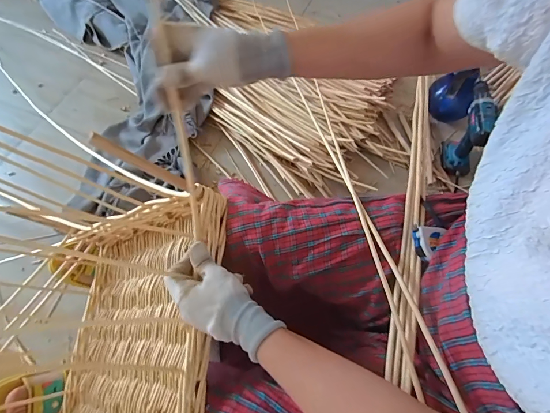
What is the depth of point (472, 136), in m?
0.863
